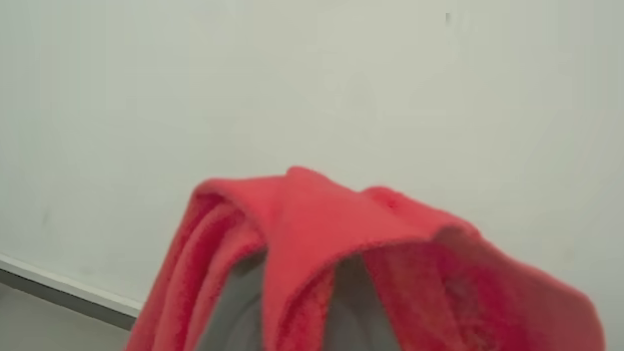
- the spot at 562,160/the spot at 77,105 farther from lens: The spot at 77,105
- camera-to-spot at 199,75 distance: 67.5 centimeters
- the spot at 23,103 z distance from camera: 80.8 centimeters
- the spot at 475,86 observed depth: 55.7 centimeters
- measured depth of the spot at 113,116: 75.0 centimeters
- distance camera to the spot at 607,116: 52.1 centimeters
